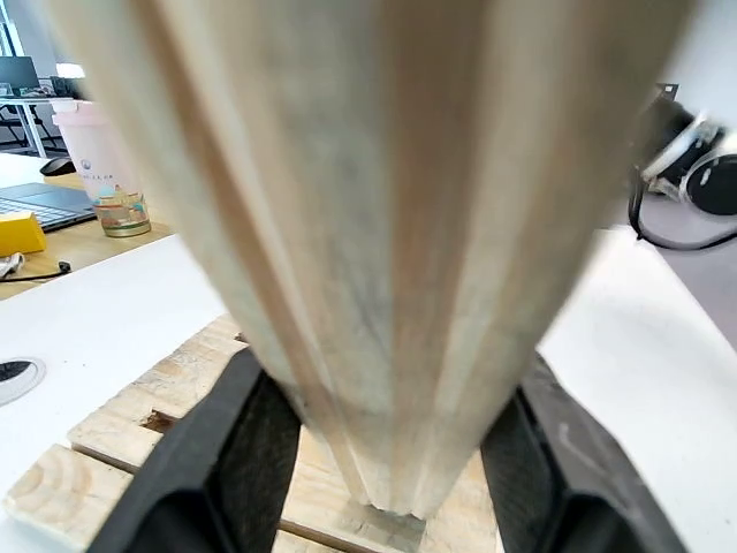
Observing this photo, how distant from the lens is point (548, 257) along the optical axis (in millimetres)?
46

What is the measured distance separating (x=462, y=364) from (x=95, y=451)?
0.565 feet

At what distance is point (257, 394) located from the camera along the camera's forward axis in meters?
0.063

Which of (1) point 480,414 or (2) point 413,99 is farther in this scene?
(1) point 480,414

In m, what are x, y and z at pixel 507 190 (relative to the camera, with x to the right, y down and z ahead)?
(0.015, -0.013, 0.041)

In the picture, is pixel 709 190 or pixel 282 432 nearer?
pixel 282 432

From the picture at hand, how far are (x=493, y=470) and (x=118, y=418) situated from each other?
16.6 centimetres

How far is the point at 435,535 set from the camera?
114 millimetres

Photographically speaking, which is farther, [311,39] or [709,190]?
[709,190]

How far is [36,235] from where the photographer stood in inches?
16.78

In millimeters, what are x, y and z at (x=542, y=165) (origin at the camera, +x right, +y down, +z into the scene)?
(18, -15, 39)

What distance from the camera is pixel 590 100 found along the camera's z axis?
35 millimetres

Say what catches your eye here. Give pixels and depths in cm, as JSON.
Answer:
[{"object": "leg", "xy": [379, 229], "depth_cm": 4.5}]

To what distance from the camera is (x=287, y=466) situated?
0.074 metres

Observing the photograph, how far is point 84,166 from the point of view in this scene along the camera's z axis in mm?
480

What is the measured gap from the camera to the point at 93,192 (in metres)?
0.486

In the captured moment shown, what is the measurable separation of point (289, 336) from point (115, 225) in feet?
1.847

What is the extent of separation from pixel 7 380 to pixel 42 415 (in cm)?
5.0
